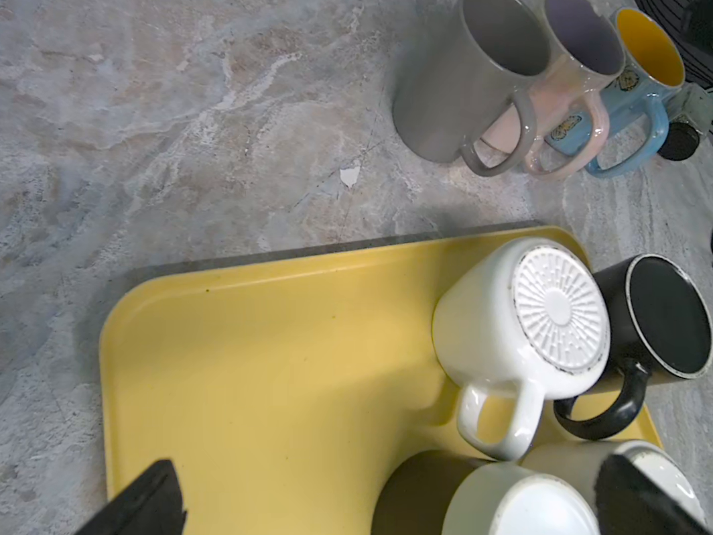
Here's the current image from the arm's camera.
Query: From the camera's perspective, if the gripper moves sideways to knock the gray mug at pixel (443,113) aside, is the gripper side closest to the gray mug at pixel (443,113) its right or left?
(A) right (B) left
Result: A
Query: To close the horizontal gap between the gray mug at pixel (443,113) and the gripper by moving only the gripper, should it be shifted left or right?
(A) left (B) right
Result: B
